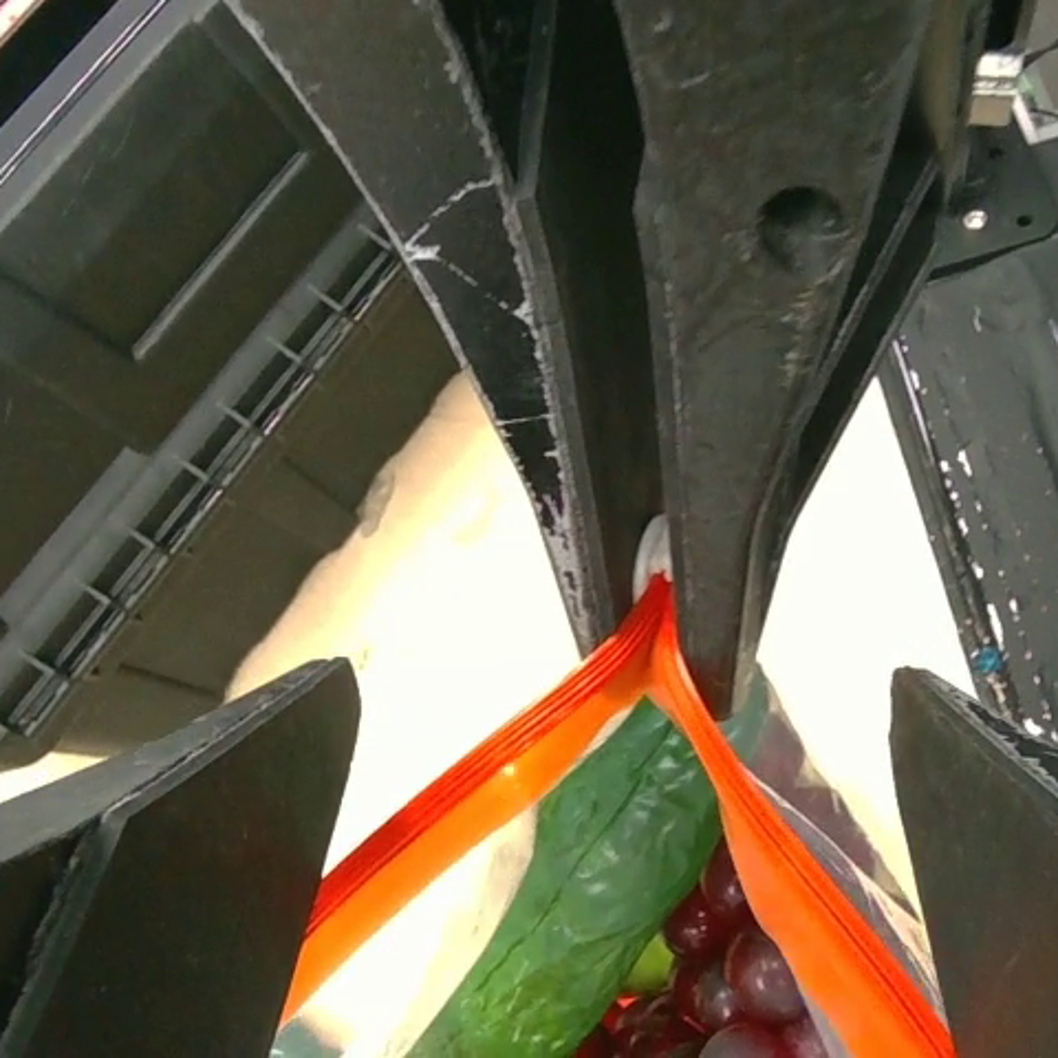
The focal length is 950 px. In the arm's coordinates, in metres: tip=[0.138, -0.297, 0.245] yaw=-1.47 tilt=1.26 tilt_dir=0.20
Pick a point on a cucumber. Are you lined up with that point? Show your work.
Cucumber: at (631, 880)
Spot straight below the gripper: (619, 690)
Gap right in the picture ~ -0.013 m
Gap up in the picture ~ -0.026 m
Picture right, in the arm's axes = (cos(yaw), sin(yaw)) = (cos(-1.47), sin(-1.47)) = (0.101, -0.995)
Picture up, in the arm's axes = (-sin(yaw), cos(yaw)) = (0.995, 0.101)
Move = gap right * picture right + gap up * picture up = -0.013 * (0.101, -0.995) + (-0.026) * (0.995, 0.101) = (-0.027, 0.010) m
Goal = tip + move = (0.138, -0.297) + (-0.027, 0.010) = (0.111, -0.287) m
Length of the move = sqrt((-0.027)**2 + 0.010**2) = 0.029 m
Lined up (within 0.02 m)? 0.029 >= 0.02, so no
